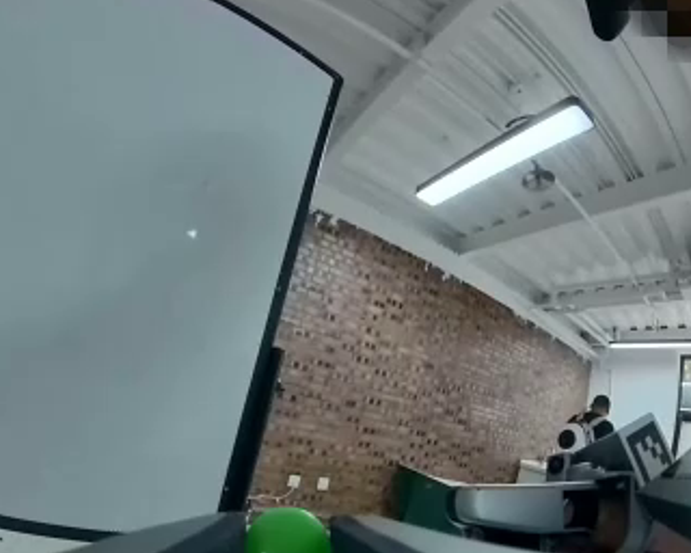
i need the depth for the small green ball magnet at (290, 551) 0.08 m.
which one closer to camera, pixel (398, 500) or pixel (74, 480)? Pixel (74, 480).
What distance separates pixel (525, 147) from the camera? 1.94 m.
Is it the case that pixel (16, 182) lies farther from the camera than pixel (467, 363)? Nope.
How far does the camera sit from pixel (512, 437)? 4.17 m.
